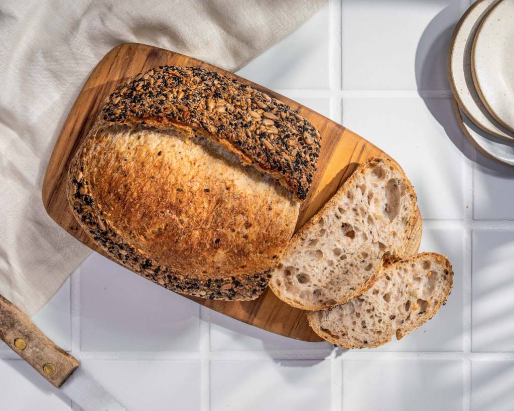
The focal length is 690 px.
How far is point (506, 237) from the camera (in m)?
0.580
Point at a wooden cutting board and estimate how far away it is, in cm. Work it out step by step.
Position in the image: (320, 192)
Opposite edges: (73, 107), (415, 251)
Size in the image = sqrt((415 - 73)^2 + (251 - 107)^2) = 371 px
Real size: about 28.3 cm
Depth = focal length * real size / size in the image = 690 * 28.3 / 371 = 52.6 cm
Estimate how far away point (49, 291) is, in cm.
56.9
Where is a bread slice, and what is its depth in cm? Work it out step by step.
Position in the image: (348, 239)
Opposite edges: (289, 303), (405, 175)
Size in the image = sqrt((405 - 289)^2 + (303 - 175)^2) = 173 px
Real size: about 13.1 cm
Depth = focal length * real size / size in the image = 690 * 13.1 / 173 = 52.2 cm
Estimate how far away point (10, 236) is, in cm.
55.5
